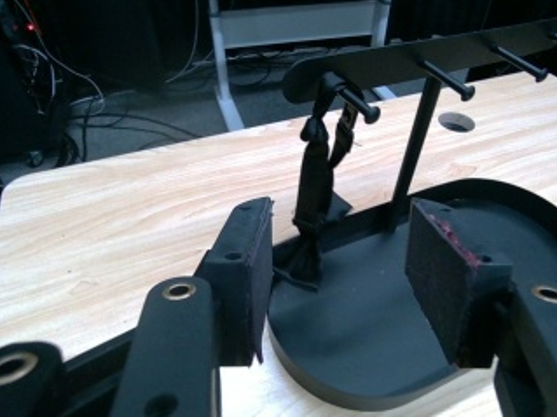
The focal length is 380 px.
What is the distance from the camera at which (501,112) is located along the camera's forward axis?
1.693 ft

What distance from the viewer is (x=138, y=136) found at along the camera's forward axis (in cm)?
154.1

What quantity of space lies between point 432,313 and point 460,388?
0.746 ft

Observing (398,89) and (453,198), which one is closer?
(453,198)

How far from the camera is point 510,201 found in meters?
0.373

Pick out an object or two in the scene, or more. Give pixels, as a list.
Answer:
- dark strap (315, 184)

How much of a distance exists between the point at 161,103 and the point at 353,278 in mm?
1583

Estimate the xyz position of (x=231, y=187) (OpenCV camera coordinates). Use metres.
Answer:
(-0.050, -0.023, 0.417)

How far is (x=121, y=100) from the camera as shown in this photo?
1727 mm

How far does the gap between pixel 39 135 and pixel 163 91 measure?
45.6 centimetres

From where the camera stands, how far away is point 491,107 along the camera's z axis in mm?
526

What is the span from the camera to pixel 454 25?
212.9 centimetres

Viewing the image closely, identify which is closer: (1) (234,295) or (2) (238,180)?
(1) (234,295)

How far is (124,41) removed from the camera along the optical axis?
1.424m

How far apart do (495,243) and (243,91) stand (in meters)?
1.580

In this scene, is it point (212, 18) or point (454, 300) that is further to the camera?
point (212, 18)

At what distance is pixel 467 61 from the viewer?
0.238 metres

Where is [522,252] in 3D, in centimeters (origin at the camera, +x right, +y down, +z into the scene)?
(23.3, 4.2, 34.5)
